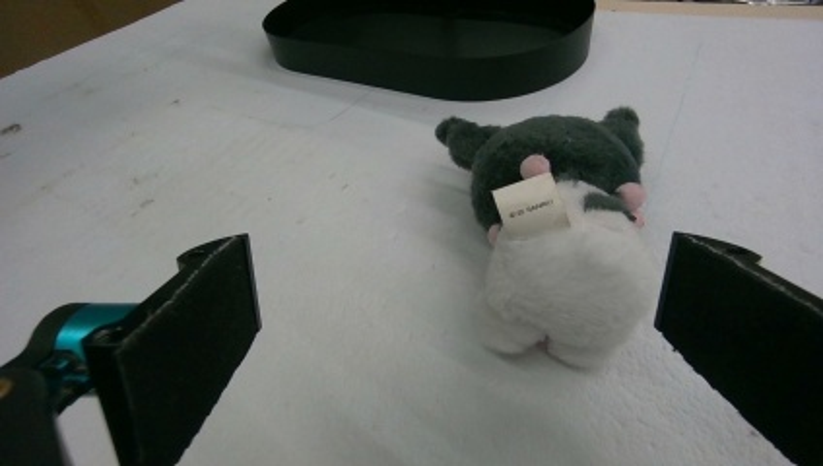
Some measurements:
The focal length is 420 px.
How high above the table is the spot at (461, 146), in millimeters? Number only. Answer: 34
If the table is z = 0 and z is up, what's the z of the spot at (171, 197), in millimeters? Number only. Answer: 0
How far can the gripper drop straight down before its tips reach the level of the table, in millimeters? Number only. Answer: 57
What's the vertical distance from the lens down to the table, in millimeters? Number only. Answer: 143
